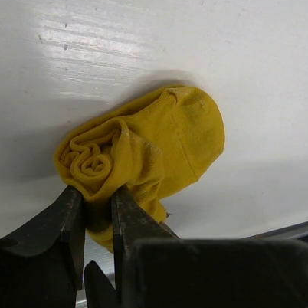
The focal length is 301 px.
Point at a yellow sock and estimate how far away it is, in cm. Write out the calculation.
Pixel: (170, 140)
Edge pixels: (95, 203), (192, 86)
Span in pixels = sqrt((192 - 95)^2 + (203 - 86)^2) = 152 px
Actual span ≈ 7.3 cm
Depth = focal length * actual span / span in pixels = 301 * 7.3 / 152 = 14.5 cm
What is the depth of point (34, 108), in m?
0.124
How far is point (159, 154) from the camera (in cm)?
14.4
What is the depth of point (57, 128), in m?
0.136
